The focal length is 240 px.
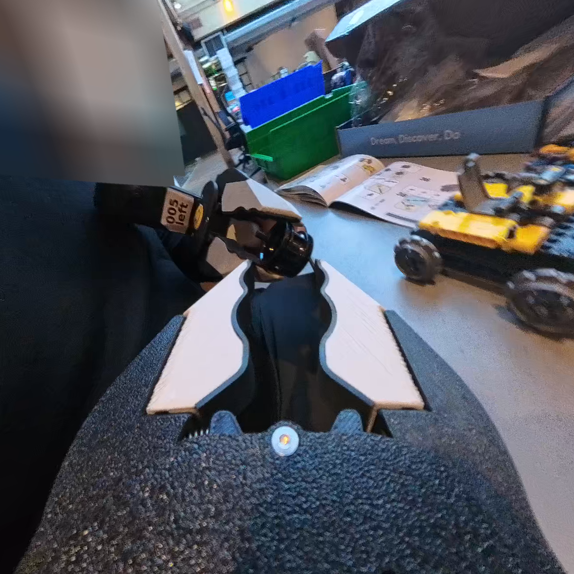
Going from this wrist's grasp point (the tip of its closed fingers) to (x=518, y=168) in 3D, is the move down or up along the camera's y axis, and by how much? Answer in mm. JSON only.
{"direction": "up", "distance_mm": 122}

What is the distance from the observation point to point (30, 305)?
16.0cm

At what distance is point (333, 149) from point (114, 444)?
633 mm

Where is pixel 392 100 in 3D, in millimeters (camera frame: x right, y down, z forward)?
(184, -327, 423)

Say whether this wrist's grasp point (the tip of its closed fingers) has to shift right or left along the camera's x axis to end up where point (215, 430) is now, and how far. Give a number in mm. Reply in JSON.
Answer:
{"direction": "left", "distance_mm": 17}

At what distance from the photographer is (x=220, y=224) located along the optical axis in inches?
8.83

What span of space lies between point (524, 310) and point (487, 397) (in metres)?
0.058

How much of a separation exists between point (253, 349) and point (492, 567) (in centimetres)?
19.9

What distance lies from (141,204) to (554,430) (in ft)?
1.003

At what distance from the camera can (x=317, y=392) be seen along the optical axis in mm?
181

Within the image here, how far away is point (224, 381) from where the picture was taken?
0.222 ft

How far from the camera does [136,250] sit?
0.838 ft

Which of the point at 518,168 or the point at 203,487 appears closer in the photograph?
the point at 203,487

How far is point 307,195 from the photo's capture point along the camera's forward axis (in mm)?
406

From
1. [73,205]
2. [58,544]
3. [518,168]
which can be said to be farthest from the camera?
[518,168]

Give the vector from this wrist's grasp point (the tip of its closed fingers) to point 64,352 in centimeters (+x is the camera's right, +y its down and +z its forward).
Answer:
(-15.5, 6.0, 1.5)

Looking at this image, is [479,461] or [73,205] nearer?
[479,461]

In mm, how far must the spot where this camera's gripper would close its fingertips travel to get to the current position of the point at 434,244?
127

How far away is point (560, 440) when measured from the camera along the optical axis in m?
0.109

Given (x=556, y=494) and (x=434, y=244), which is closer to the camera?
(x=556, y=494)

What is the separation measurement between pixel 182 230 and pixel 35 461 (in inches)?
7.82

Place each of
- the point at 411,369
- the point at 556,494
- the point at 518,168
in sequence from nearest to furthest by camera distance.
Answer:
the point at 411,369, the point at 556,494, the point at 518,168

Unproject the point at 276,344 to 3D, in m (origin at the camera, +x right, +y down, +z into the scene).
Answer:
(-0.009, 0.051, 0.216)

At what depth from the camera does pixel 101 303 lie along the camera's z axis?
20.2cm

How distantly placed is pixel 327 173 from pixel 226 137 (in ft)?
15.224

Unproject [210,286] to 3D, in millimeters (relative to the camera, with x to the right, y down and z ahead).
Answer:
(-90, -1, 284)

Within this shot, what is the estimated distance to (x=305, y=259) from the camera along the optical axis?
140 millimetres
